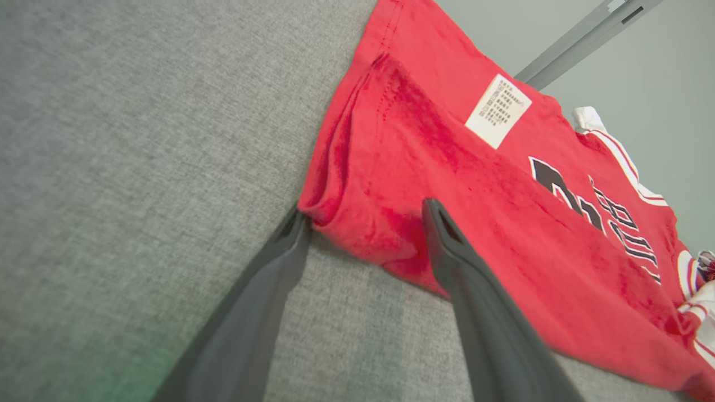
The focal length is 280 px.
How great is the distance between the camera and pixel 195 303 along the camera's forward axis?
0.075 metres

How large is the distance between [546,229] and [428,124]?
94 mm

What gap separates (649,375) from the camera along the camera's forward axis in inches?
6.14

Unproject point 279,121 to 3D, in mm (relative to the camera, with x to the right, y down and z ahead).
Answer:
(-31, -32, 109)

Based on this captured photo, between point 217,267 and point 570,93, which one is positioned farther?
point 570,93

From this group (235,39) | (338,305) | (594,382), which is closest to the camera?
(338,305)

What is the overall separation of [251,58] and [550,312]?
185mm

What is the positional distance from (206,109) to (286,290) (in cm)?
7.0

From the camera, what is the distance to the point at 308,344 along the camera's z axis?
0.084 m

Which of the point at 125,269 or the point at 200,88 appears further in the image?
the point at 200,88

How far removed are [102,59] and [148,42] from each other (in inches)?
0.68

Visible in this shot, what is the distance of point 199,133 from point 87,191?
0.115 ft

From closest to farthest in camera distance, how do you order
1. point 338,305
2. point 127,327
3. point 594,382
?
point 127,327 → point 338,305 → point 594,382

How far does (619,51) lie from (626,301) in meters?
0.588

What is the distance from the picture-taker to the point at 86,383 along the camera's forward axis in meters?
0.060

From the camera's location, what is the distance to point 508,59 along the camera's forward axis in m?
0.557

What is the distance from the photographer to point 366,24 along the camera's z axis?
0.562ft

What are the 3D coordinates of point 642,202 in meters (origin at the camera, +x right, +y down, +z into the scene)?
(0.320, 0.002, 0.294)

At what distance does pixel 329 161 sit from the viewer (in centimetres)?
10.6

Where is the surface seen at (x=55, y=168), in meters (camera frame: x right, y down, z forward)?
(-0.083, -0.009, 0.070)

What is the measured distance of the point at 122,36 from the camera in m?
0.093

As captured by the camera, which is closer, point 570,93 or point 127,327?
point 127,327

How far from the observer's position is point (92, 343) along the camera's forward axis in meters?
0.063
